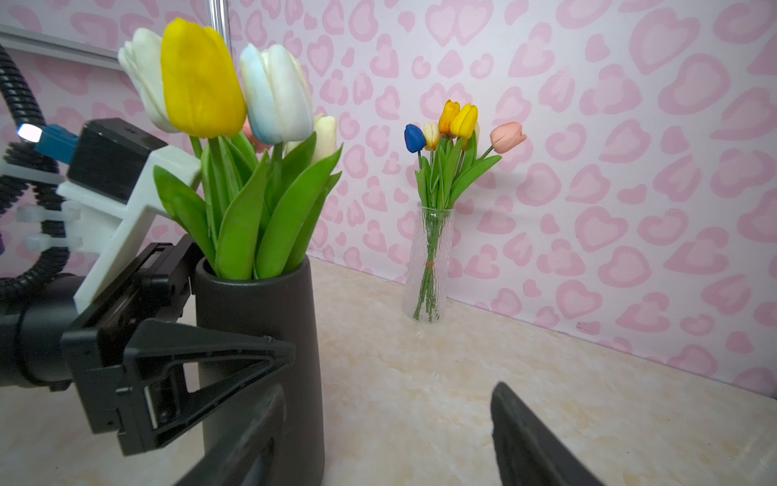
Prompt: How far forward is the yellow tulip located at (x=203, y=95), measured from the fingertips along where the gripper points? Answer in centimetres.
Response: Approximately 8.9 centimetres

Prompt: how far ahead of the gripper tips is the black vase along its axis
Answer in centimetres.
Response: Approximately 7.7 centimetres

Prompt: Aligning with the yellow tulip located at (x=203, y=95). Lateral correction? Vertical correction? Answer in centimetres.
Response: Left by 8.7 centimetres; up by 8.9 centimetres

